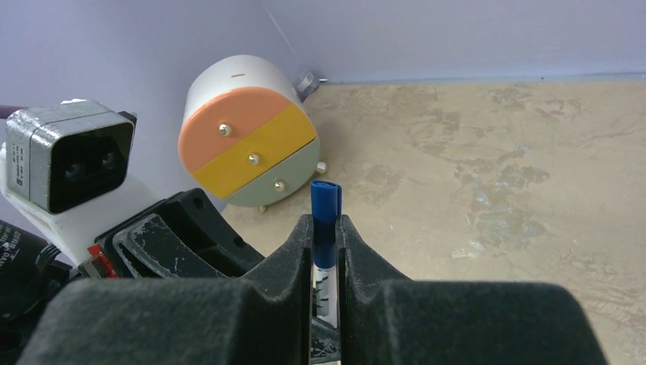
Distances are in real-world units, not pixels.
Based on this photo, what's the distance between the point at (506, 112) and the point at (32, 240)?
~0.599 metres.

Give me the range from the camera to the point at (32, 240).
~0.185 metres.

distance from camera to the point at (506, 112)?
~0.536 metres.

